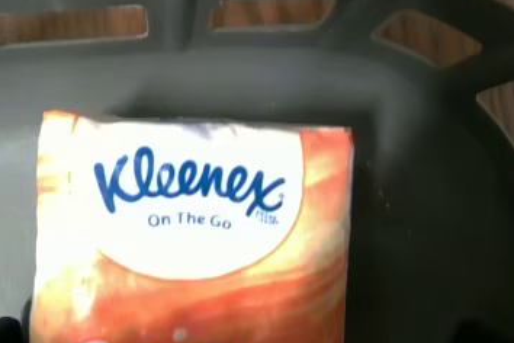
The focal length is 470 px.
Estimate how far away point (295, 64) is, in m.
0.098
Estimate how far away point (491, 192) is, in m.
0.103
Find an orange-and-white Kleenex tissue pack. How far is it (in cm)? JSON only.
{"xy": [189, 300], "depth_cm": 7.2}
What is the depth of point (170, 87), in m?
0.097
